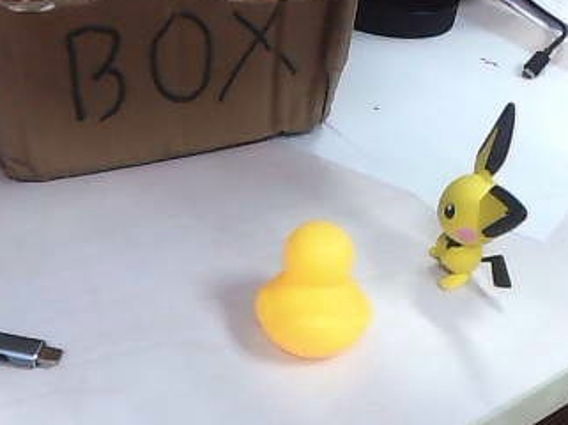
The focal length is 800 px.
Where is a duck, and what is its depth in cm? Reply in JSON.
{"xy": [312, 310], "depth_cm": 29.6}
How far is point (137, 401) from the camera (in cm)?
28.4
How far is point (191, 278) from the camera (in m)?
0.346
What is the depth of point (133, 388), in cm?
28.9
